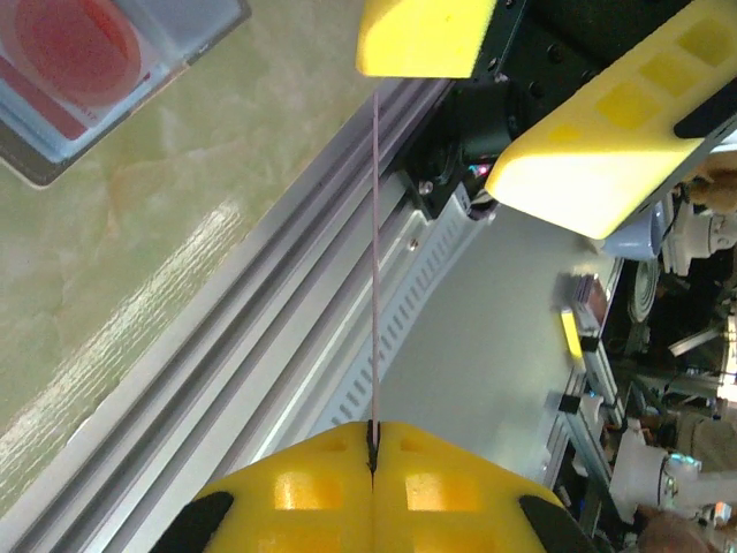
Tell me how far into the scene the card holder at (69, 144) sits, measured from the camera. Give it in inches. about 7.7 inches
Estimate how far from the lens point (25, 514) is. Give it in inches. about 8.0 inches
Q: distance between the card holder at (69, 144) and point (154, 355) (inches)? about 4.4 inches
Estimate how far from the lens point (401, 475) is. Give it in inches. about 2.7 inches
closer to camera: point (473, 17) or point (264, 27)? point (473, 17)
